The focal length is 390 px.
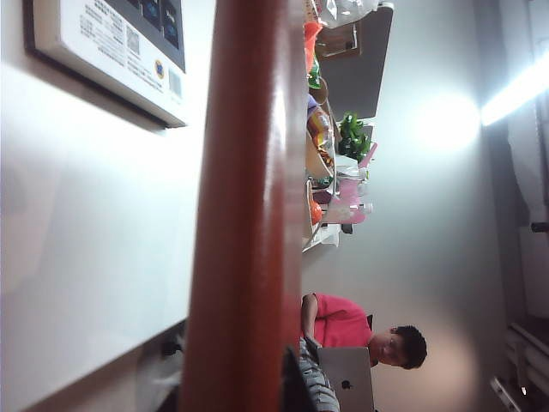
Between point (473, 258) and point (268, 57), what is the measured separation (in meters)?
5.284

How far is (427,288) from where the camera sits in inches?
187.45

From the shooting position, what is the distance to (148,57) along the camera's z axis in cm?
32.3

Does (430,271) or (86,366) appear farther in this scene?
(430,271)

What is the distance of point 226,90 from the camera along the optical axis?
8.6 cm

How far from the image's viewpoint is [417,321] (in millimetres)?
4783

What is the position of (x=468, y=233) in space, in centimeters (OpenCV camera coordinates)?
(227.2, 31.5, 475.6)

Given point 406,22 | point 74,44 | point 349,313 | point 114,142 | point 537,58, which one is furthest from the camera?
point 406,22

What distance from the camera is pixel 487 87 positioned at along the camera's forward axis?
4.703 m

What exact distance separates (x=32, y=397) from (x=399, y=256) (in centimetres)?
478.1

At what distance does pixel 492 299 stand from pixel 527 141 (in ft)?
6.360

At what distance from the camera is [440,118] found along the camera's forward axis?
15.368ft

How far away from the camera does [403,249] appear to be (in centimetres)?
470.4

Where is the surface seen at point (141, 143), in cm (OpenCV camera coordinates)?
(-12.4, -5.6, 34.6)

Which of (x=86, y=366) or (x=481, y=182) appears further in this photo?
(x=481, y=182)

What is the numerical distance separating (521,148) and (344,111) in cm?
325.8

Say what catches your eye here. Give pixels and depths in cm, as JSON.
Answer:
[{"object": "red cover", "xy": [244, 215], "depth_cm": 7.6}, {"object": "black book", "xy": [121, 51], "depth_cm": 28.4}]

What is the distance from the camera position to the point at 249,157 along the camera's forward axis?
0.081 metres
